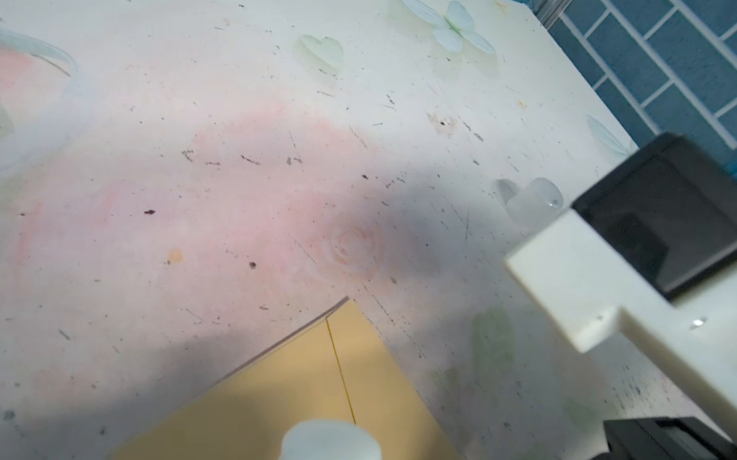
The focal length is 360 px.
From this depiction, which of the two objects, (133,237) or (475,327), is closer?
(133,237)

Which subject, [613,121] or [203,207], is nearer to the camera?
[203,207]

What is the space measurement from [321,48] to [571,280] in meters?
0.245

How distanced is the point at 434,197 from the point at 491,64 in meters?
0.226

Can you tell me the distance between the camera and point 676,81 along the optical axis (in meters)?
0.509

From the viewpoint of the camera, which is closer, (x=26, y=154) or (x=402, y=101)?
(x=26, y=154)

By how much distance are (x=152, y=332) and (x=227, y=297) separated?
0.104 feet

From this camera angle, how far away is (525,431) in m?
0.180

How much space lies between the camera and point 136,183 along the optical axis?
0.505ft

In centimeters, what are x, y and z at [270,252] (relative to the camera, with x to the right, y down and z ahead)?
(-4.8, 1.1, 16.7)

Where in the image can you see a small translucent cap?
(534, 202)

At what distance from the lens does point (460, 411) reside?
0.168 meters

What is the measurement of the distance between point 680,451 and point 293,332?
135 millimetres

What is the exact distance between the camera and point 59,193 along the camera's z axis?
13.6 cm

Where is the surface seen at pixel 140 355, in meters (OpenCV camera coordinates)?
(-0.084, 0.043, 0.117)

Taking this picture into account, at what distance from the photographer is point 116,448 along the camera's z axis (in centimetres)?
9.9

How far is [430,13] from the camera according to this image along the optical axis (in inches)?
16.00

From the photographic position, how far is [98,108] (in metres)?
0.166
